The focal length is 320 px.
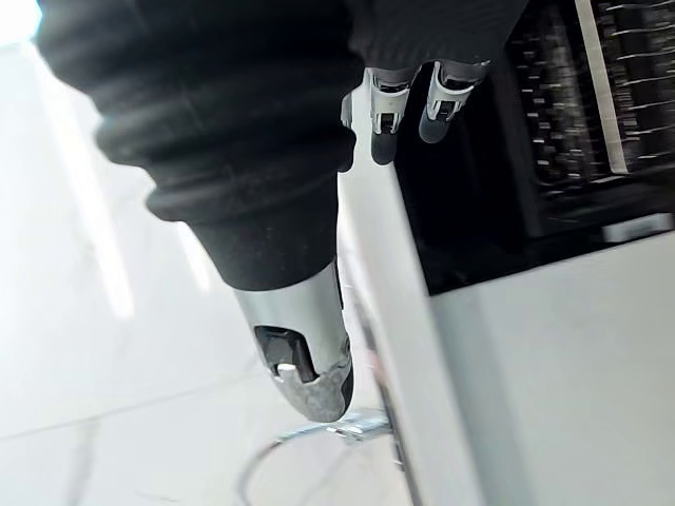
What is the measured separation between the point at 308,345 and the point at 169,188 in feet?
0.147

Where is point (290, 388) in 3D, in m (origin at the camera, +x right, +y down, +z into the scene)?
(-0.010, 0.030, 0.079)

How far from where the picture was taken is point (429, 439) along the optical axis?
0.233 meters

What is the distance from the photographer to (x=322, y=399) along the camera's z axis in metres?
0.082

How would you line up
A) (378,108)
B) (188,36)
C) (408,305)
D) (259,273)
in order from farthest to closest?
(408,305), (378,108), (259,273), (188,36)

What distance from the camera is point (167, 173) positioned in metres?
0.055

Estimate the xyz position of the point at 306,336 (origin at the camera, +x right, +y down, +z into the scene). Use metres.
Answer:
(-0.005, 0.017, 0.076)

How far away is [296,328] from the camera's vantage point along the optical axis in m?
0.074

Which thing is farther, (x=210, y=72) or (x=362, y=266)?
(x=362, y=266)

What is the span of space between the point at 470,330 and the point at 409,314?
69 millimetres

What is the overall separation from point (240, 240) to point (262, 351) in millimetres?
30

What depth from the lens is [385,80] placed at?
0.424 feet

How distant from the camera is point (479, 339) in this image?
0.265m

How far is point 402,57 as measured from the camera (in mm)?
74

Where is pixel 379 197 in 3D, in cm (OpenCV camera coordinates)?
(3.6, -5.0, 23.4)

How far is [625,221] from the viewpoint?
29.6 centimetres

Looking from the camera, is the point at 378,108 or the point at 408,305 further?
the point at 408,305

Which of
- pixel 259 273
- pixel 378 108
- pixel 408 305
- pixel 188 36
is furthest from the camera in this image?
pixel 408 305

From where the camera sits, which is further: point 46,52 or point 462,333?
point 462,333

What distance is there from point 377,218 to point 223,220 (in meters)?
0.186

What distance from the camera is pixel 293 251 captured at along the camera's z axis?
0.064m

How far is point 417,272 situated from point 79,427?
0.875 meters

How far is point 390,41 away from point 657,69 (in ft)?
1.350
